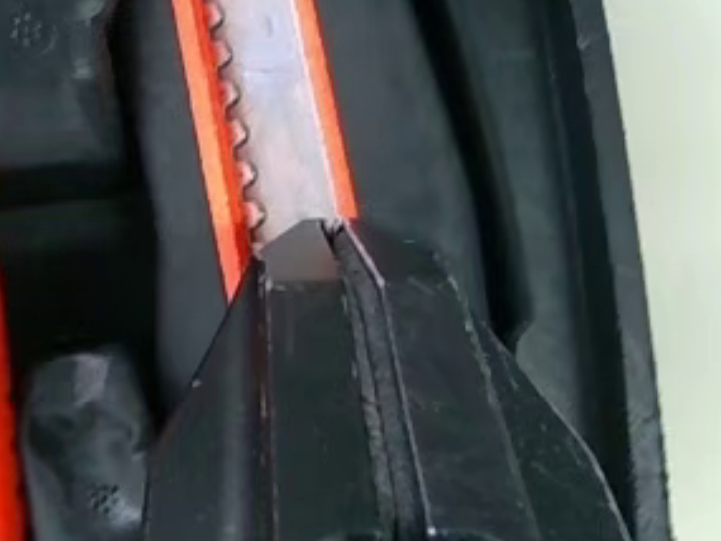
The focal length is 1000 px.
- distance camera to pixel <486, 519>: 6 centimeters
- 3D dist pixel <385, 56> to pixel <486, 519>: 6 centimeters
- more remote of pixel <36, 314> and pixel <292, 471>: pixel <36, 314>
- pixel <388, 362> z-depth: 7 centimeters
- pixel <104, 382> range from camera: 10 centimeters
- pixel <132, 418> depth from viewpoint: 10 centimeters
